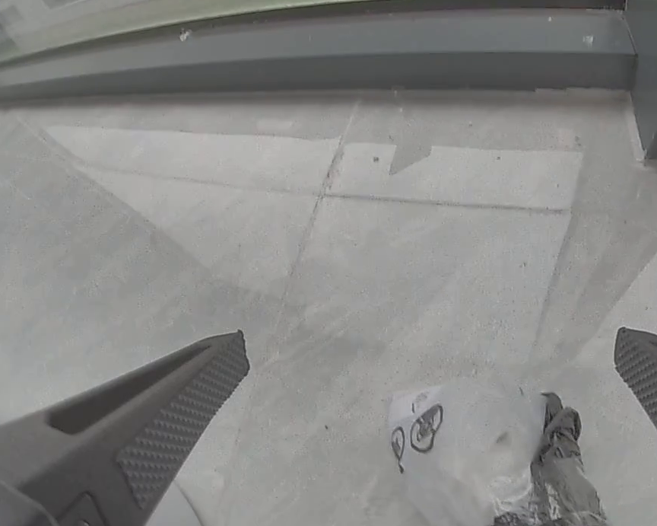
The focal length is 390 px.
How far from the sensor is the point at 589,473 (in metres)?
0.191

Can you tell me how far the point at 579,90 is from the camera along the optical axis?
0.919ft

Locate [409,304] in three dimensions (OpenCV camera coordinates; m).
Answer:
(0.054, 0.029, 0.272)

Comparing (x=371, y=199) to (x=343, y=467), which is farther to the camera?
(x=371, y=199)

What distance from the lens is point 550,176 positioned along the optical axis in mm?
265

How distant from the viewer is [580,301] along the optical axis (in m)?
0.227

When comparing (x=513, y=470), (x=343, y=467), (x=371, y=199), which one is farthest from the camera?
(x=371, y=199)

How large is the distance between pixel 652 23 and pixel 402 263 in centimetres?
26.1

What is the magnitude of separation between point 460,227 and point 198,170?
0.271 metres

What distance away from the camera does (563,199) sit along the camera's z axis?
255mm

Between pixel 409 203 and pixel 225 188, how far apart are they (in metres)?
0.181

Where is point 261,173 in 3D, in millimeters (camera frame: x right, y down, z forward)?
(-65, -81, 371)

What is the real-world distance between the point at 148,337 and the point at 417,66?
33.3cm

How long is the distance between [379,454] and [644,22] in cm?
36.1

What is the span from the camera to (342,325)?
0.284 meters

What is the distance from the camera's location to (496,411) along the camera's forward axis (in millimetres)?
161

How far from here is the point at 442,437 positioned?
0.169 m

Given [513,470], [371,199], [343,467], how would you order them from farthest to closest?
[371,199] → [343,467] → [513,470]

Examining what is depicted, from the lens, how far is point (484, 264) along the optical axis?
0.860ft

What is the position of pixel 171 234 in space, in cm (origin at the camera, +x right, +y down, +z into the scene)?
(-14.9, -2.2, 37.8)

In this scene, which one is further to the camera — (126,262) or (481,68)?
(126,262)

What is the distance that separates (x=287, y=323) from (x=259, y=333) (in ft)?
0.076
